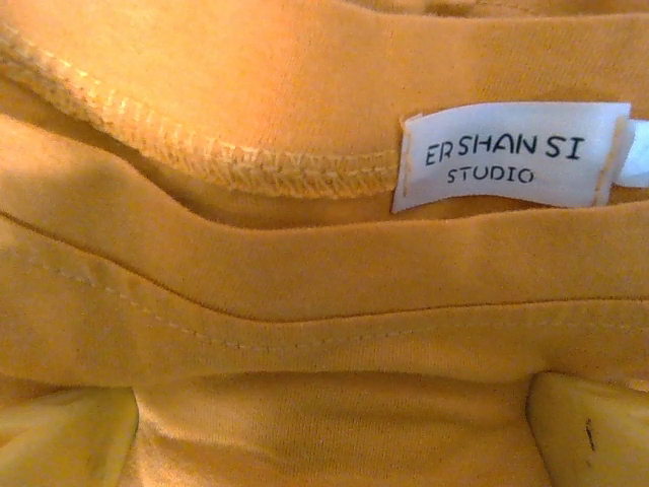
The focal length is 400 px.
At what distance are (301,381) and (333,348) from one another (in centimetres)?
1.4

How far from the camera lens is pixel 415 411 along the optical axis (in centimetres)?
9.1

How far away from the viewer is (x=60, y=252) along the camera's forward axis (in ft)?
0.258

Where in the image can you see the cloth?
[304,294]

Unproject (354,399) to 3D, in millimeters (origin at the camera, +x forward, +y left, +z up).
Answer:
(91, -6, -36)

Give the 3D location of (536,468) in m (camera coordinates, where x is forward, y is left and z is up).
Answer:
(0.091, -0.049, -0.052)

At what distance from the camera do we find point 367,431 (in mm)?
91

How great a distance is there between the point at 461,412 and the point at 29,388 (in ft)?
0.309

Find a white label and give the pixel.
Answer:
(507, 157)

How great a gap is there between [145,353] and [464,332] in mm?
68

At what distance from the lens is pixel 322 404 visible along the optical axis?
0.091 meters

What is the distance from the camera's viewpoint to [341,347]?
85 millimetres

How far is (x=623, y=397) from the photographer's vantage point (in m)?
0.075

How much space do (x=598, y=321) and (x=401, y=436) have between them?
0.050 m

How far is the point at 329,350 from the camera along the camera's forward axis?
0.085m

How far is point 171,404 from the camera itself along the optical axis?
0.093m
